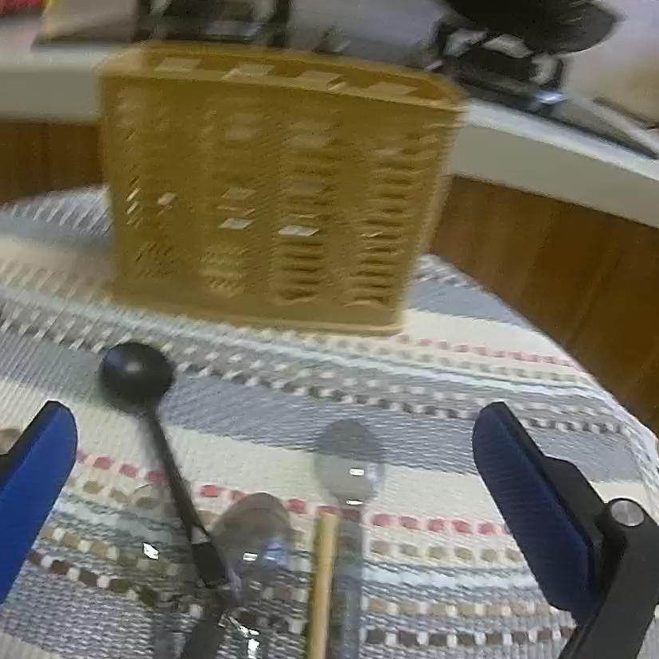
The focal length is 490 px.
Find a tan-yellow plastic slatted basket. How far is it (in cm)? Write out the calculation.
Position in the image: (278, 184)
Edges: (105, 169), (438, 206)
Size in the image = sqrt((438 - 105)^2 + (206 - 169)^2) = 335 px
Real size ≈ 17.1 cm
Depth = focal length * real size / size in the image = 490 * 17.1 / 335 = 25.0 cm
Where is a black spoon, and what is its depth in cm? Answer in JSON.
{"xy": [137, 375], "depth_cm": 24.7}
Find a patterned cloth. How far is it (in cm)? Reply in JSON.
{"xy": [464, 637], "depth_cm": 15.5}
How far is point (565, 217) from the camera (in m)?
0.41
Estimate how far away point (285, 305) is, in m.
0.28
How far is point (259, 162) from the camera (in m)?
0.23
